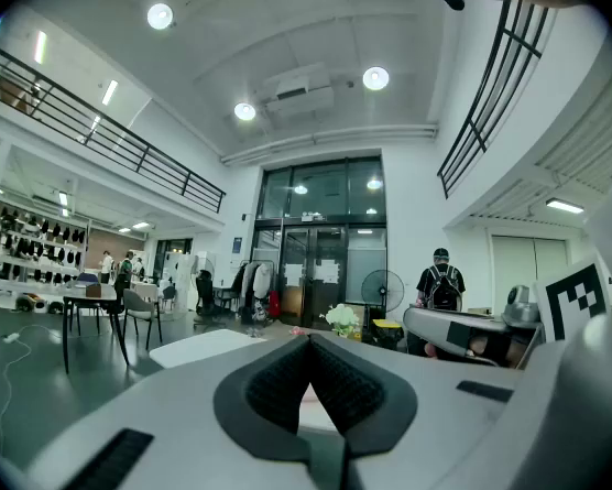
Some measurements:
what's the real distance the surface at column 175, row 148 to the surface at column 339, row 256
Use metres.

Approx. 5.40 m

Find the depth of the surface at column 177, row 140. Use metres.

Approx. 3.65 m

Give me the range from the camera to the surface at column 175, row 148. Use metres.

Approx. 3.62 m

Tell me how far into the scene the surface at column 337, row 126 sits, measured from the camera. Use metres.

Approx. 4.33 m

Pick the nearer of the surface at column 339, row 256 and the surface at column 157, row 317.

The surface at column 157, row 317

What distance is the surface at column 319, row 235 from the camera at (metres)?

Approx. 4.44 m

How far into the scene is the surface at column 457, row 251, counting from the camera (metres)?

Approx. 3.00 m

Can you measure the surface at column 457, row 251 to the surface at column 157, row 317 (metres)?

Approx. 5.82 m

